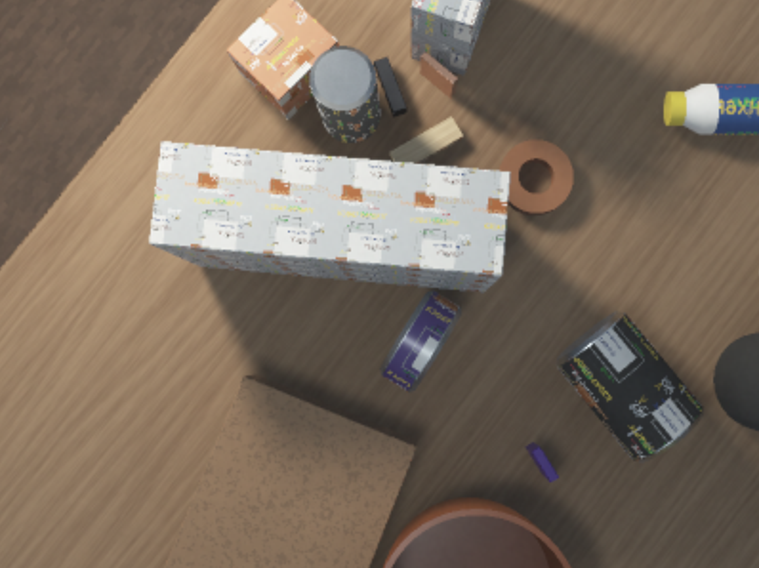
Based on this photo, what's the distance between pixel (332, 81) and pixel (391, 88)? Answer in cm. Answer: 12.5
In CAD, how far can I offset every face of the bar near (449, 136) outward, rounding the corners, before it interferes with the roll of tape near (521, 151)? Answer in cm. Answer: 4.2
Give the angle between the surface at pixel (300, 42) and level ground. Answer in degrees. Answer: 0
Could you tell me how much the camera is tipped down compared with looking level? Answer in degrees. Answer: 86
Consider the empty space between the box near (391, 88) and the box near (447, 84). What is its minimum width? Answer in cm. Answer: 2.4
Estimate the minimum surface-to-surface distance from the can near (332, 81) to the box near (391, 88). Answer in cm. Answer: 0.9
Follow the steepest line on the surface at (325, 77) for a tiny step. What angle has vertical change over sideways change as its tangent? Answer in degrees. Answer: 2
